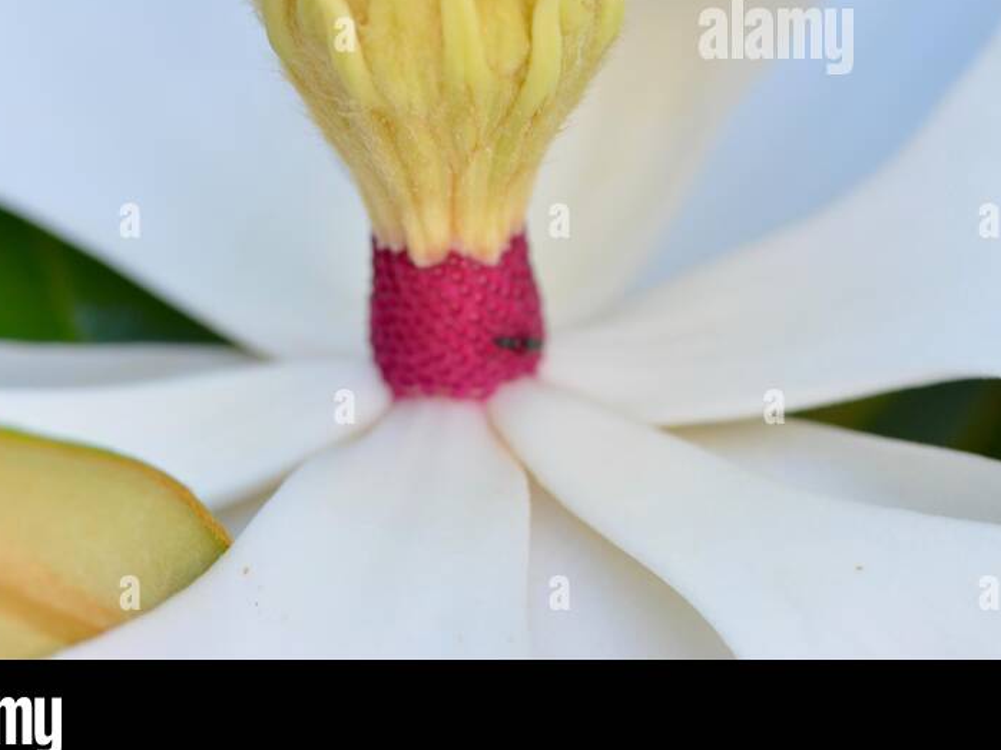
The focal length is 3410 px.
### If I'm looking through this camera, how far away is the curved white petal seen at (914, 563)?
23.5 cm.

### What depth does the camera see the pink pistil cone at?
26.2 cm.

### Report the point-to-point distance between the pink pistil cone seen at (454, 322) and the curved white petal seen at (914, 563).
4.6 cm.

